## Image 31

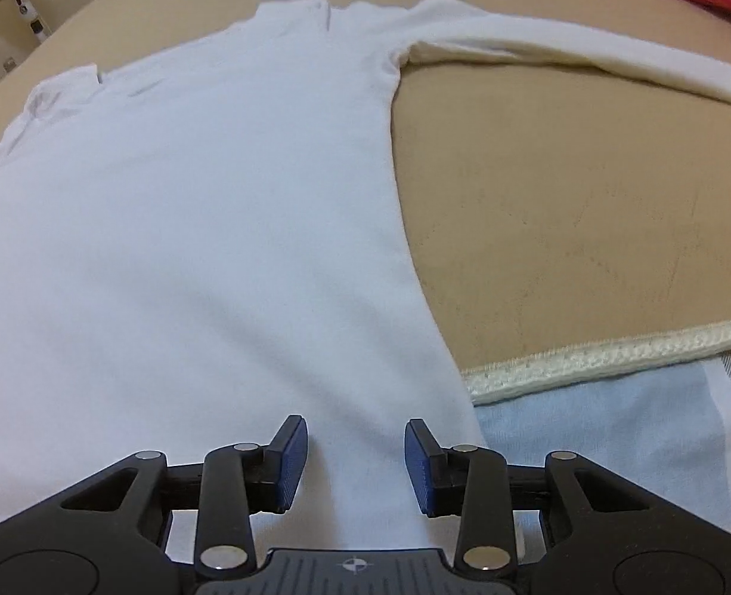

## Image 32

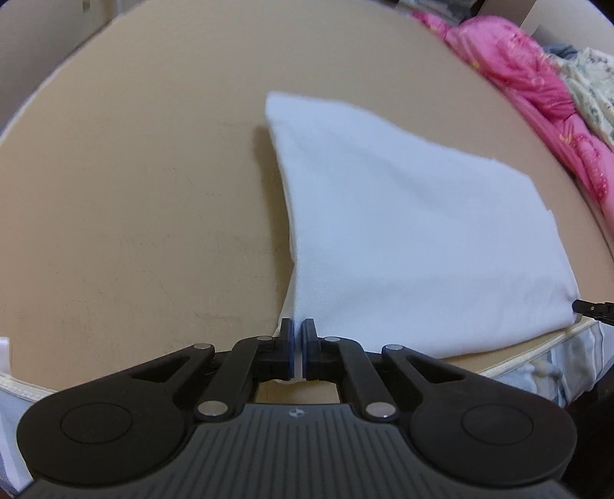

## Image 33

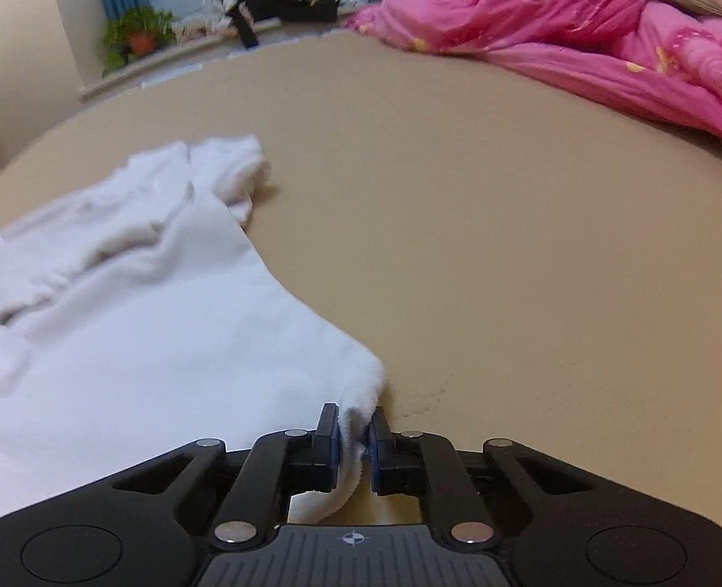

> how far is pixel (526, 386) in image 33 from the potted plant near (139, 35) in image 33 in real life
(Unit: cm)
233.7 cm
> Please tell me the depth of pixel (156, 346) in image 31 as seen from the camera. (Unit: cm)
20.6 cm
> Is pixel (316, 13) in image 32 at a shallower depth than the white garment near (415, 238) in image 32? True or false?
false
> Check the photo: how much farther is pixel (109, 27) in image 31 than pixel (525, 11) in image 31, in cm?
28.0 cm
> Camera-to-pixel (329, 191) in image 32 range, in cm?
20.7 cm
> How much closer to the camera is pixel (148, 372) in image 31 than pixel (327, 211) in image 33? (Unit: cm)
10.3 cm
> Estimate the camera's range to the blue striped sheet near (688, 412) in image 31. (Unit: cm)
14.9 cm
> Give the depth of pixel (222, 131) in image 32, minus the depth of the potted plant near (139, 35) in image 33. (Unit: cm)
-127.0 cm
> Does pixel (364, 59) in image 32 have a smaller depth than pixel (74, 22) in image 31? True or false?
true
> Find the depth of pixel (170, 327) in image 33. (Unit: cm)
18.9 cm
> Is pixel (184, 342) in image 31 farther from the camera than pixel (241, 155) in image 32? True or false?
false
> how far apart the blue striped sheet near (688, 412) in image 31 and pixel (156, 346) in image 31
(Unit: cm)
25.1 cm
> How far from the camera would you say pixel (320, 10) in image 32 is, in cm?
65.1 cm
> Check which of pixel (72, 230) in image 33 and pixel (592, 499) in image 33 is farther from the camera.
pixel (72, 230) in image 33
